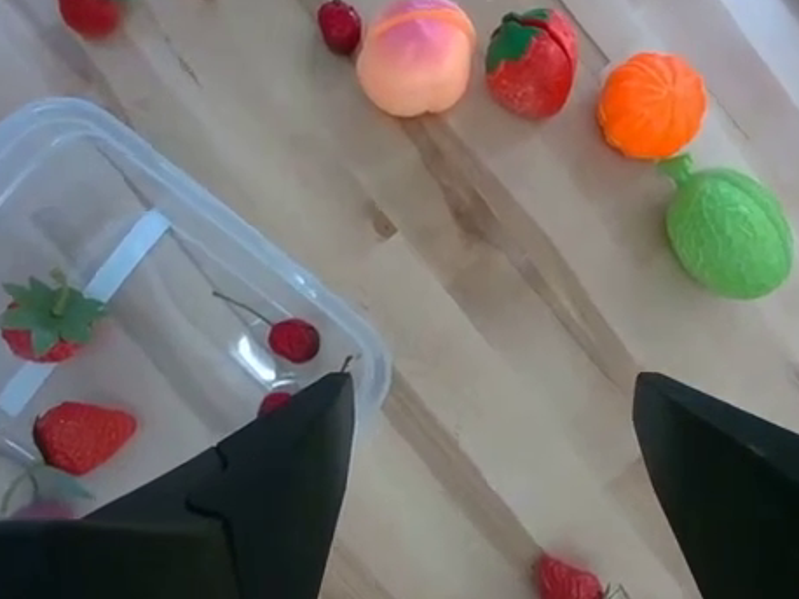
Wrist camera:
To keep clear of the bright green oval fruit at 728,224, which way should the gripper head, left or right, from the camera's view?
left

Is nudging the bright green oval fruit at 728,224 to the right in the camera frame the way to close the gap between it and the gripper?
no

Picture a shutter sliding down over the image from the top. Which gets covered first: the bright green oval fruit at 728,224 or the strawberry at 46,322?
the bright green oval fruit

